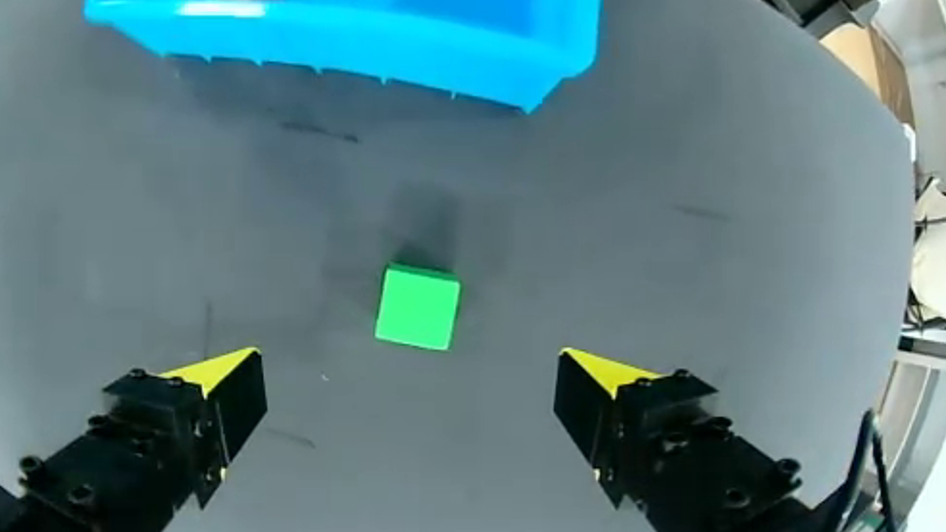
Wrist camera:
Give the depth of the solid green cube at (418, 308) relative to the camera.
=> 15.9 cm
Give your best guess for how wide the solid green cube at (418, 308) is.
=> 2.9 cm
